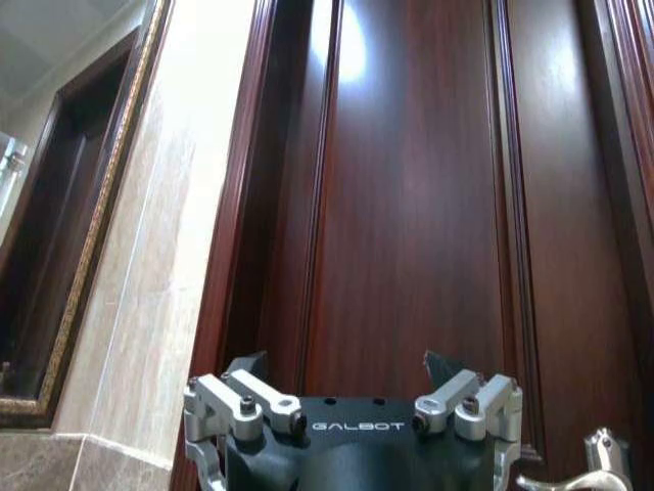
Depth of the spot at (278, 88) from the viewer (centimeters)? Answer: About 88.9 centimeters.
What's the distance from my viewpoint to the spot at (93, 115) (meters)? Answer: About 1.593 meters.
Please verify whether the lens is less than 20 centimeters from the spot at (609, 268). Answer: No.
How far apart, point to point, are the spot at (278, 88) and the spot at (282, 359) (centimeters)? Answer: About 53.3 centimeters.
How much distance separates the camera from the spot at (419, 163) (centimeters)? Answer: About 67.5 centimeters.
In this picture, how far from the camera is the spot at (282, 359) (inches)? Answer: About 27.8 inches.
